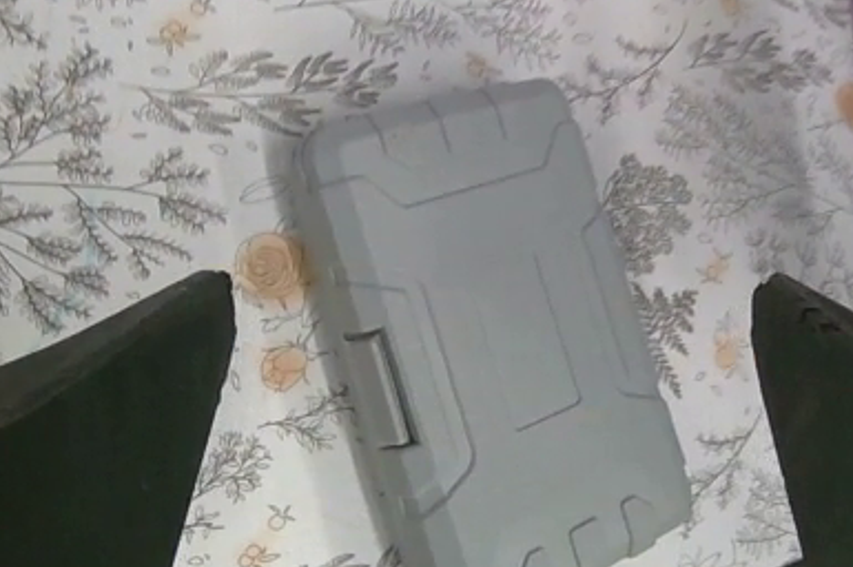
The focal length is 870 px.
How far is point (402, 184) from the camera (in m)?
0.318
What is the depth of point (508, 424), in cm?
32.1
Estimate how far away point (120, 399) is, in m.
0.107
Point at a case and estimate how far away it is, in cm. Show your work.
Location: (477, 313)
Opposite edges: (353, 397), (635, 310)
Apparent span = sqrt((635 - 353)**2 + (397 - 310)**2) = 295 px
Real span ~ 11.8 cm
Depth = focal length * real span / apparent span = 870 * 11.8 / 295 = 34.8 cm
